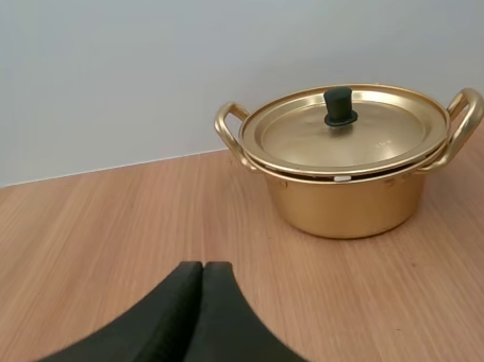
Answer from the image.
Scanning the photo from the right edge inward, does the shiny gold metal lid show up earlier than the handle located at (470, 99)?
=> no
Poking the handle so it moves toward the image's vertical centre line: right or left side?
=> right
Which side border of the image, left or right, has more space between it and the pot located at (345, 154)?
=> left
